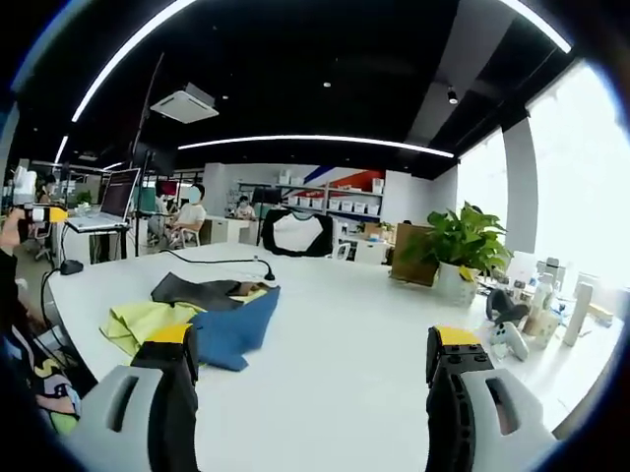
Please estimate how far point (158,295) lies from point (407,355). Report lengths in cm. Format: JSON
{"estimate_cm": 51.7}

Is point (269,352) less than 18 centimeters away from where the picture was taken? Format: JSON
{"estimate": false}

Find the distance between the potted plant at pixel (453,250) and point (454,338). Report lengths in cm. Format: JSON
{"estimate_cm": 63.7}

